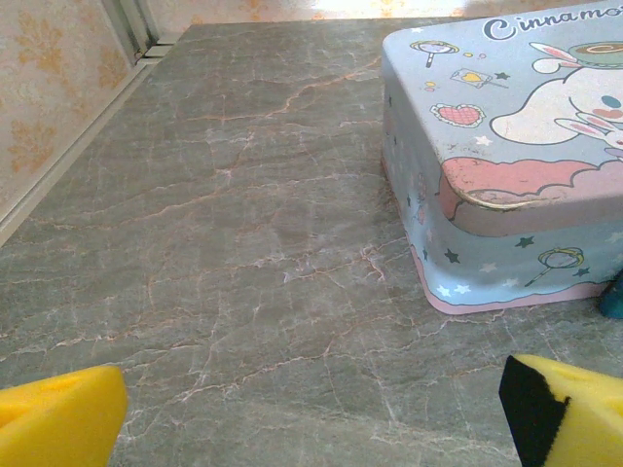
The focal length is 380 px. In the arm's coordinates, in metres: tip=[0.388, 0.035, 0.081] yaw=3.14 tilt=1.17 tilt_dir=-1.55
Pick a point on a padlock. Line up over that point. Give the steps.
Padlock: pixel (614, 297)
Going straight down, the gripper lands at: (325, 444)
Gap right in the image ≈ 0.125 m
Gap up in the image ≈ 0.050 m
Image right, in the arm's axes = (cos(yaw), sin(yaw)) = (cos(3.14), sin(3.14)) = (-1.000, 0.002)
Image up, in the arm's axes = (-sin(yaw), cos(yaw)) = (-0.002, -1.000)
Move = gap right · image right + gap up · image up = 0.125 · (-1.000, 0.002) + 0.050 · (-0.002, -1.000) = (-0.125, -0.050) m
New position = tip + move = (0.388, 0.035) + (-0.125, -0.050) = (0.263, -0.015) m
Distance to move = √((-0.125)² + (-0.050)²) = 0.135 m
Lined up before moving (within 0.02 m)? 0.135 ≥ 0.02, so no
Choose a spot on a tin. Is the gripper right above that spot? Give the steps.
Tin: pixel (507, 146)
Going straight down, the gripper lands at: (325, 444)
Gap right in the image ≈ 0.070 m
Gap up in the image ≈ 0.076 m
Image right, in the arm's axes = (cos(yaw), sin(yaw)) = (cos(3.14), sin(3.14)) = (-1.000, 0.002)
Image up, in the arm's axes = (-sin(yaw), cos(yaw)) = (-0.002, -1.000)
Move = gap right · image right + gap up · image up = 0.070 · (-1.000, 0.002) + 0.076 · (-0.002, -1.000) = (-0.070, -0.076) m
New position = tip + move = (0.388, 0.035) + (-0.070, -0.076) = (0.318, -0.041) m
Distance to move = √((-0.070)² + (-0.076)²) = 0.103 m
Lined up (within 0.02 m)? 0.103 ≥ 0.02, so no
